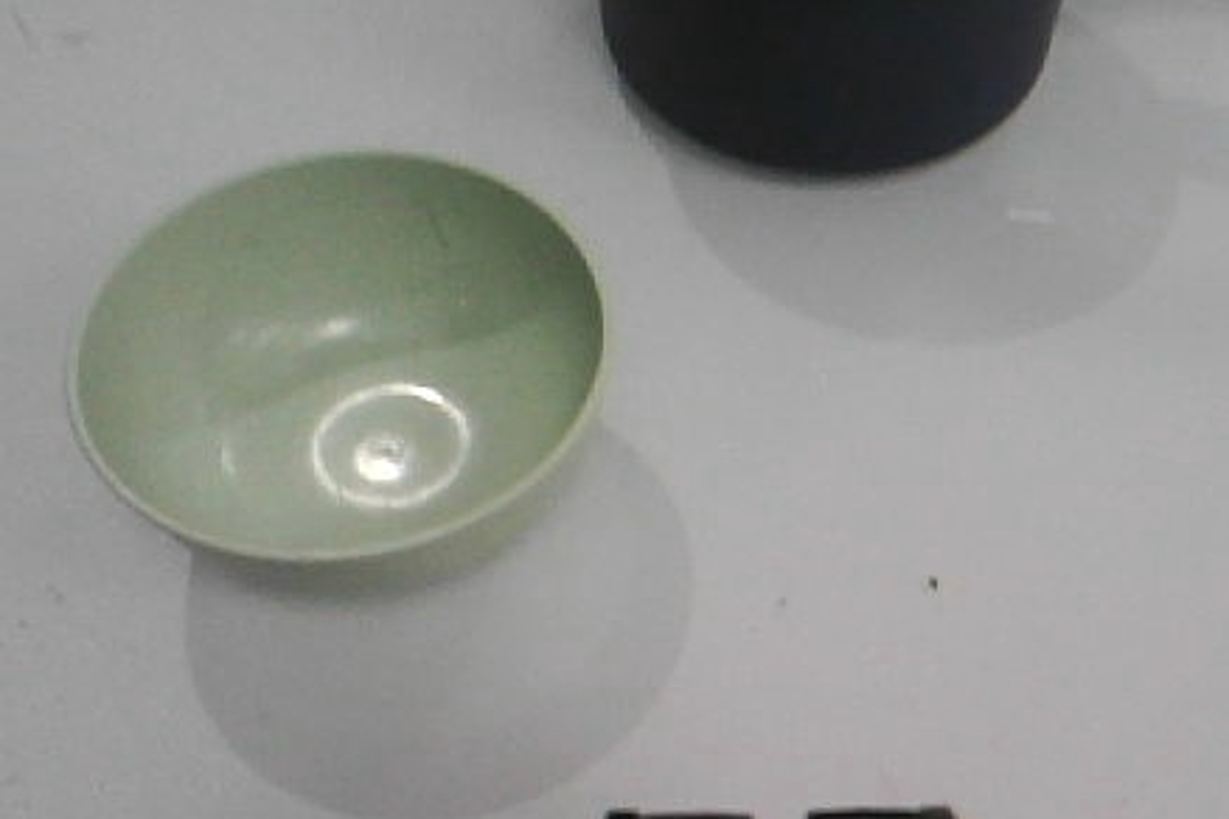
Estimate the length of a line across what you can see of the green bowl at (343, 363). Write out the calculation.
Physical size ≈ 13.4 cm
Edges: (74, 357), (604, 357)
Size in the image = 604 − 74 = 530 px
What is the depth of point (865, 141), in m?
0.452
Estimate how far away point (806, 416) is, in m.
0.420
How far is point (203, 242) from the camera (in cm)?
39.4
